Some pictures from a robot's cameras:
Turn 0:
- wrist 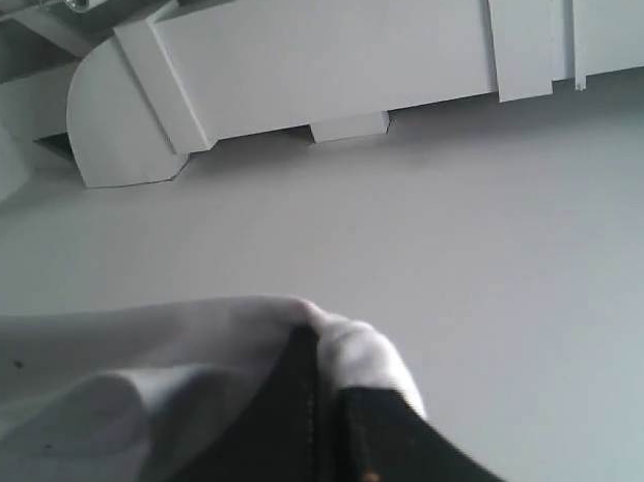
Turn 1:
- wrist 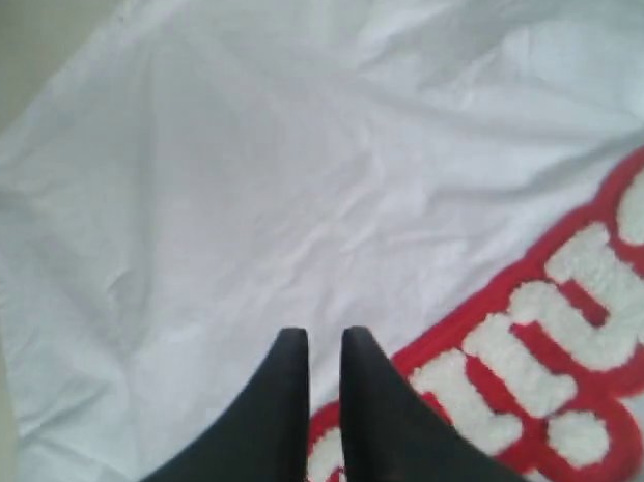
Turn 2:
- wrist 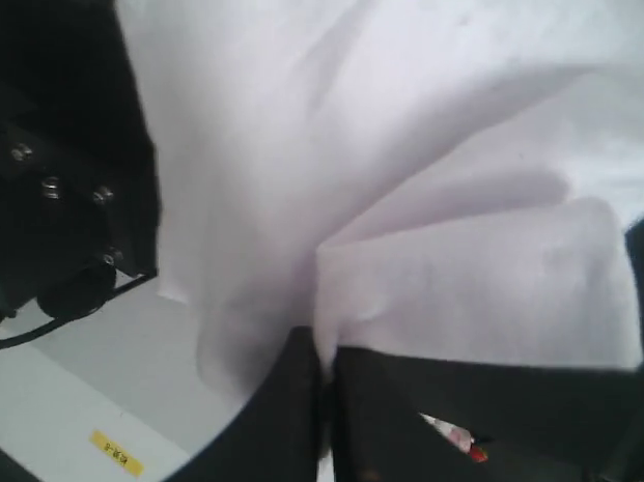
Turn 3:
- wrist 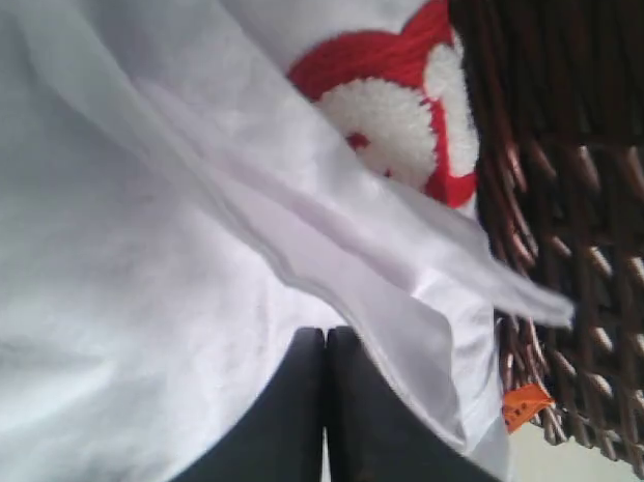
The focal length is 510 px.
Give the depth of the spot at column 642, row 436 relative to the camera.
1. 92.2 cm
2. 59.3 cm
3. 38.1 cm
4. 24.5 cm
4
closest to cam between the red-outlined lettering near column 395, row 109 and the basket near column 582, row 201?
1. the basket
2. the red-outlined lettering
2
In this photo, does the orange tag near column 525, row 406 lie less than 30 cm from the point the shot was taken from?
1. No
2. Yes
2
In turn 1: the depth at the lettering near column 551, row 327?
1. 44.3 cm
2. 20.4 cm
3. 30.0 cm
2
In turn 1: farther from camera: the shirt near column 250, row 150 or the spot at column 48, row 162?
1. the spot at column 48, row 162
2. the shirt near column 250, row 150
1
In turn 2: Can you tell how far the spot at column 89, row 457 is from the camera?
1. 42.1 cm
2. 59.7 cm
1
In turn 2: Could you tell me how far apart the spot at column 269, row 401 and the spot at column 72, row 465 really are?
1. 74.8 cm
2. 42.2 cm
2
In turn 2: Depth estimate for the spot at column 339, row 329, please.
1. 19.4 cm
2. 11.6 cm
2
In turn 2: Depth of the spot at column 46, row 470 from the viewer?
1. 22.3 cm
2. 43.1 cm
2
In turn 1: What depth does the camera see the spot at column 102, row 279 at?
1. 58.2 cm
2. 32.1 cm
2
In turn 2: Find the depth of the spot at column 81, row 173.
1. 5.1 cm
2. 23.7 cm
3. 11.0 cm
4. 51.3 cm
2
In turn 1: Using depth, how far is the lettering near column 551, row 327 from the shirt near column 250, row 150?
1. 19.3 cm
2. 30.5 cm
1
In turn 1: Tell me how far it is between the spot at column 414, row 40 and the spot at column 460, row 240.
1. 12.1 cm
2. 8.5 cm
1
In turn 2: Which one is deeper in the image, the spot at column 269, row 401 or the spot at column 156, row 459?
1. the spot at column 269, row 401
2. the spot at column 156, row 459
2
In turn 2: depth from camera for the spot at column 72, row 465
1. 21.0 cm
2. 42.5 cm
2
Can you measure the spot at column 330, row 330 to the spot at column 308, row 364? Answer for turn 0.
1.2 cm.
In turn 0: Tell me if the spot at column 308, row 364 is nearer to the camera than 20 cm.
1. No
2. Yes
2
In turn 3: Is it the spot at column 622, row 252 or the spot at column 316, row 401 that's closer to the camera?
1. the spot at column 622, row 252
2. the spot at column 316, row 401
2
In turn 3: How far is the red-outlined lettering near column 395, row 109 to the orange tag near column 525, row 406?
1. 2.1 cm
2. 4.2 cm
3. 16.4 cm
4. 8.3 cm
3
